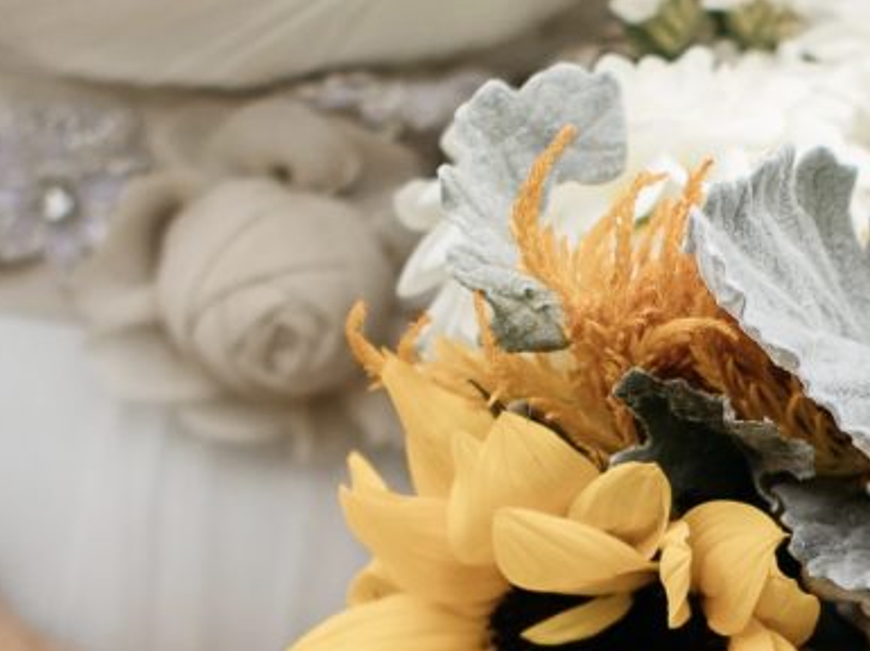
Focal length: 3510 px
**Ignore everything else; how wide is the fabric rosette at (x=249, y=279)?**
0.065 m

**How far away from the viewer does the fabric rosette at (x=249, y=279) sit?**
0.667 m

